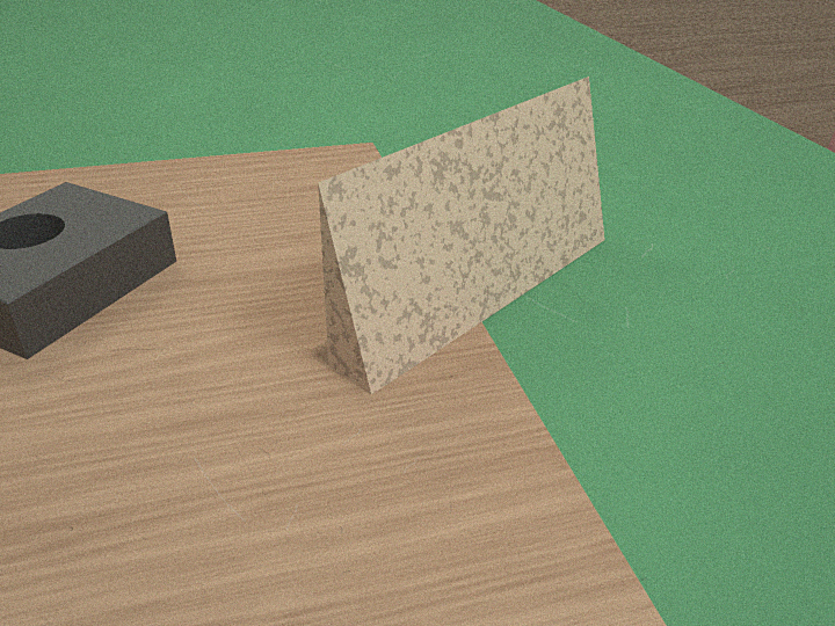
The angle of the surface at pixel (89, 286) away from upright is 0°.
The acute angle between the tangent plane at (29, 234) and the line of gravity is 0°.
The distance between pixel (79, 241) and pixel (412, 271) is 11.7 centimeters.
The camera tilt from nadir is 55°.
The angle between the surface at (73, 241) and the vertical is 90°.
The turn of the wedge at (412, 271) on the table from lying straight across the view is 47°.
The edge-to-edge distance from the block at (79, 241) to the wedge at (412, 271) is 8.6 centimeters.
